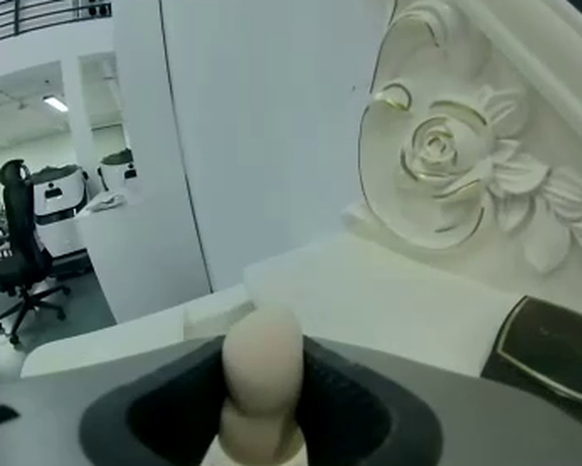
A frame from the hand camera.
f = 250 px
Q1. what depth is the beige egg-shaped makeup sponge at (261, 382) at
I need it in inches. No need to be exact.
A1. 3 in

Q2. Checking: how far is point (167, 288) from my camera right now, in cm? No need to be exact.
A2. 134 cm

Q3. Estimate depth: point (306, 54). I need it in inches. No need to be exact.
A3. 11 in

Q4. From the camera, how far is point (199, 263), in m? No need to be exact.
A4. 1.40 m

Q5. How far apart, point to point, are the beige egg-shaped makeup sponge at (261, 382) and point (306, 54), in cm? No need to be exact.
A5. 34 cm

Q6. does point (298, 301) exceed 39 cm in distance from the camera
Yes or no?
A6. no

